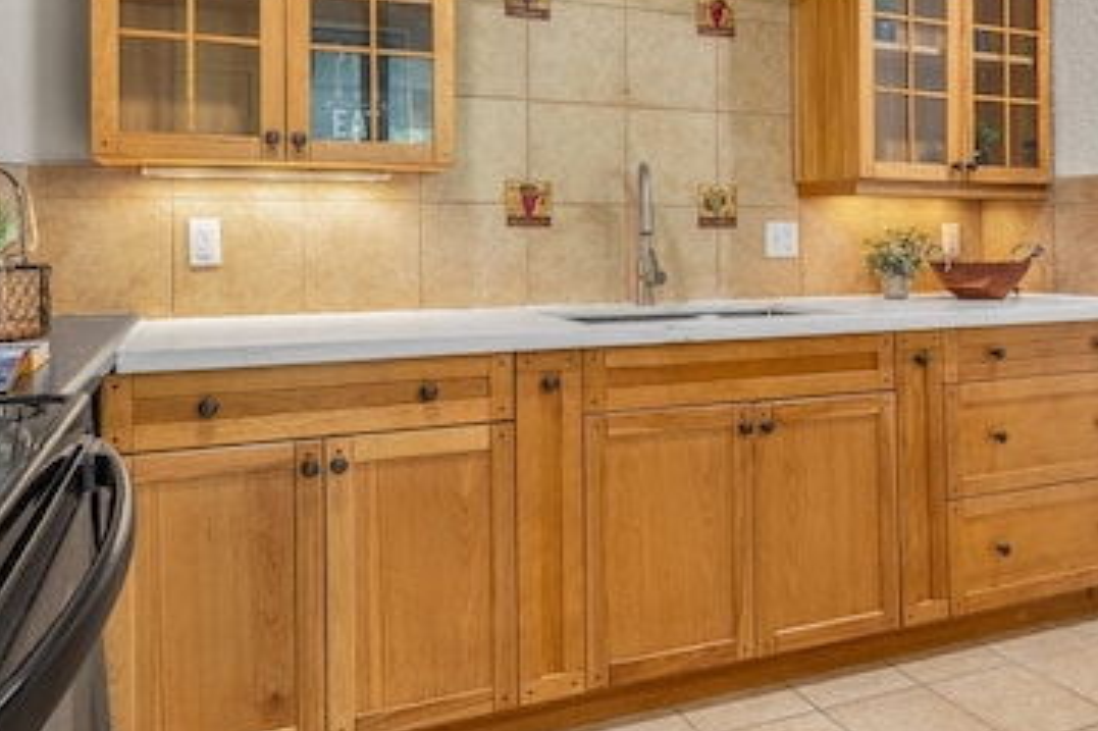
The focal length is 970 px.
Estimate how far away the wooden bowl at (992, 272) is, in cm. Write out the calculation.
Edge pixels: (929, 266), (1042, 253)
Actual size ≈ 34.2 cm
Size in the image = √((1042 − 929)² + (266 − 253)²) = 114 px
Depth = focal length × actual size ÷ size in the image = 970 × 34.2 ÷ 114 = 291.0 cm
